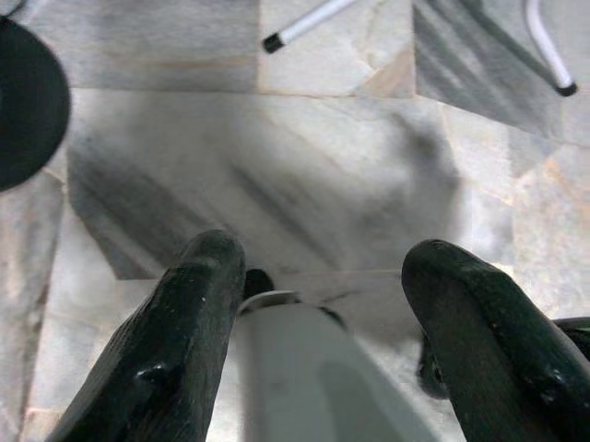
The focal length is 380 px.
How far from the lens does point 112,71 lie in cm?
62.5

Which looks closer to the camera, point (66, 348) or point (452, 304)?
point (452, 304)

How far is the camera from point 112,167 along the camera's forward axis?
2.011ft

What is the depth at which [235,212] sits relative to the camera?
2.073ft

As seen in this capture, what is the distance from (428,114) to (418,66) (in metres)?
0.093

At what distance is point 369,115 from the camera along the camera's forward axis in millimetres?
679

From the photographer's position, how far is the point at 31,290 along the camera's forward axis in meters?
0.584

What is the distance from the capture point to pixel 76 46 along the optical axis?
621mm

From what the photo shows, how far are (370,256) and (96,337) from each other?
46.6 cm

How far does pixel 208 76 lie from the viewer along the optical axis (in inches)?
25.26

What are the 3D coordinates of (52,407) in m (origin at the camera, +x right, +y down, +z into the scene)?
(-0.377, 0.286, 0.575)

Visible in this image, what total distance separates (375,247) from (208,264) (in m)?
0.608

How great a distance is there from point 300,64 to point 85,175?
1.344ft

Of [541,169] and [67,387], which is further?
[541,169]

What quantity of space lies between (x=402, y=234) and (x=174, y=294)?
64.2cm

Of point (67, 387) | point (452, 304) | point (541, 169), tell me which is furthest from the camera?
point (541, 169)

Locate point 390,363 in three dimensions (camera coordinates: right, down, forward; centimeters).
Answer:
(15.9, 24.5, 64.5)

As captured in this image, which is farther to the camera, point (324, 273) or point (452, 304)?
point (324, 273)

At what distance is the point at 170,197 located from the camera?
621 millimetres

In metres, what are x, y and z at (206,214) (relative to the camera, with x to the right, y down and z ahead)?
(-0.151, -0.012, 0.626)

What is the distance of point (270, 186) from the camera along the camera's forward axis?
643 mm

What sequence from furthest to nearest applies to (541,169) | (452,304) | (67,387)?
1. (541,169)
2. (67,387)
3. (452,304)

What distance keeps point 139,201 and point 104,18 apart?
31.7 cm
